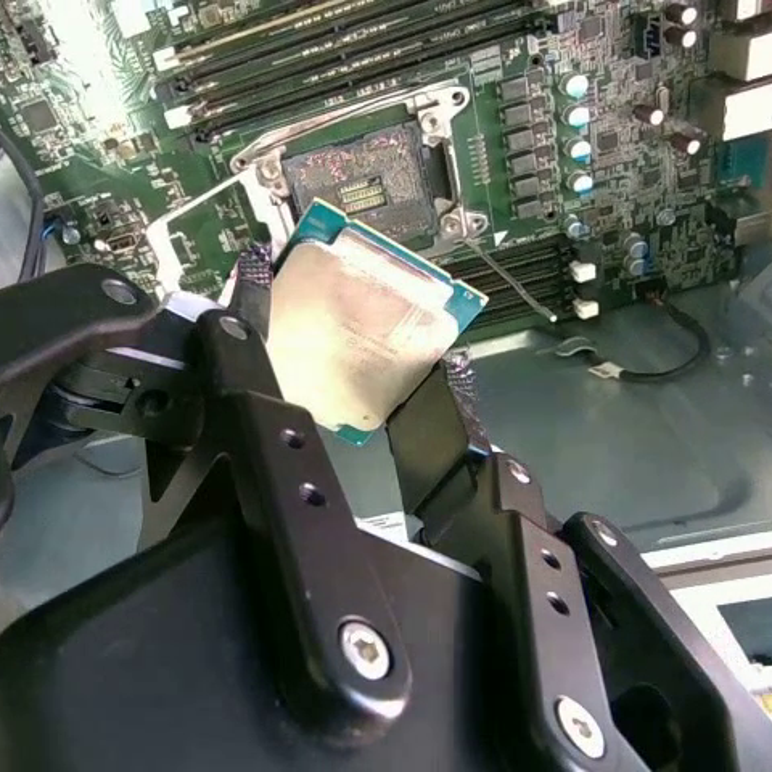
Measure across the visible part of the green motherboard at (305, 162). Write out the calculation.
Real span ≈ 30.8 cm
Edges: (34, 162), (767, 162)
Apparent span = 767 - 34 = 733 px
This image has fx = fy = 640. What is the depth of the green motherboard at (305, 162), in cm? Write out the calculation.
Distance from the camera = focal length · real span / apparent span = 640 · 30.8 / 733 = 26.9 cm
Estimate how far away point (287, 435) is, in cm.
8.8
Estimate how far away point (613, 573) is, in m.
0.103
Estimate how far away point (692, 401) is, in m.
0.254
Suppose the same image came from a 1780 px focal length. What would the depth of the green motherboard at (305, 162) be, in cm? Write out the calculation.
Distance from the camera = focal length · real span / apparent span = 1780 · 30.8 / 733 = 74.8 cm
